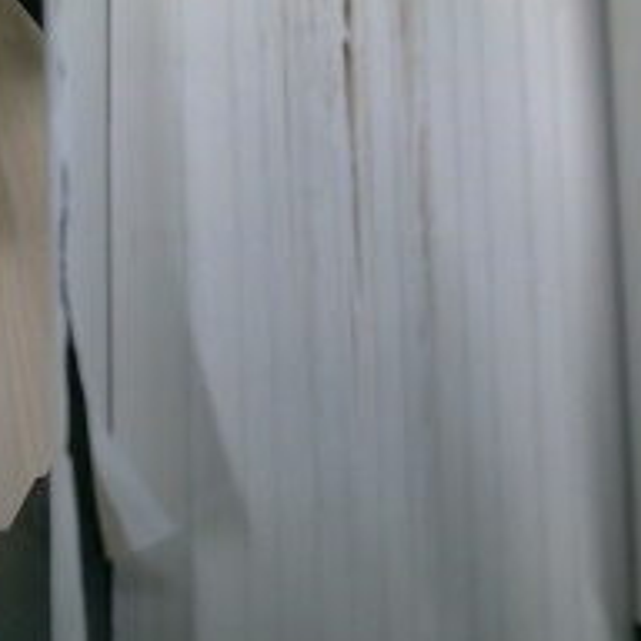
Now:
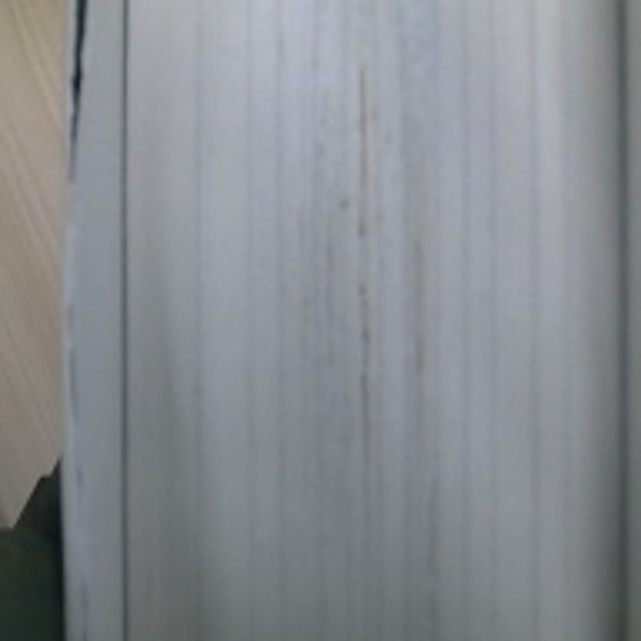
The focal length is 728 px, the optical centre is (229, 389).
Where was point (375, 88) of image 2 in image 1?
out of view
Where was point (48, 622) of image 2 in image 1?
on the gripper
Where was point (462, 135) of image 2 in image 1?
out of view
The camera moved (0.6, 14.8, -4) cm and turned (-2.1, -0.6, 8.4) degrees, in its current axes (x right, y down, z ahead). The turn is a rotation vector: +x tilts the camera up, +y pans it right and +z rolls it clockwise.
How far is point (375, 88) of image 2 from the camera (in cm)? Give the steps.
Same point in image 1: out of view, so can't triangulate
Estimated depth ~ 6.1 cm
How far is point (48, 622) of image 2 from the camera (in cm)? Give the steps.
Same point in image 1: it moves with the camera, so can't triangulate
Estimated depth ~ 6.6 cm
